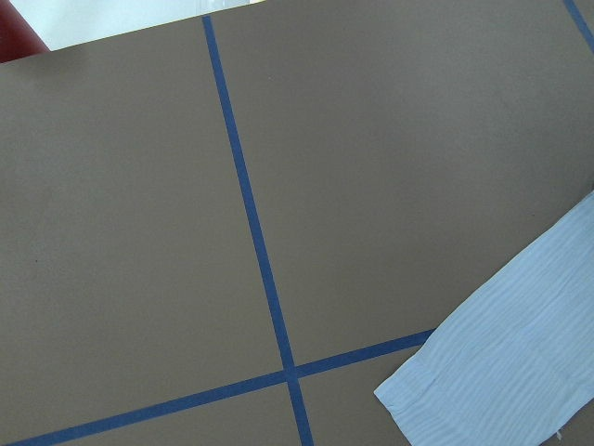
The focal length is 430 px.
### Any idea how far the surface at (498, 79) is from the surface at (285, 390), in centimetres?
37.8 cm

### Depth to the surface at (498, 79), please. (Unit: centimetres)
45.3 cm

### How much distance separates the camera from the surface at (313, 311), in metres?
0.387 m

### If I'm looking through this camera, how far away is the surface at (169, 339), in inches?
15.1 in

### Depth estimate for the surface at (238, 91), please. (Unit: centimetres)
45.9 cm

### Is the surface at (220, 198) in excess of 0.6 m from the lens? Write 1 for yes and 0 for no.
0

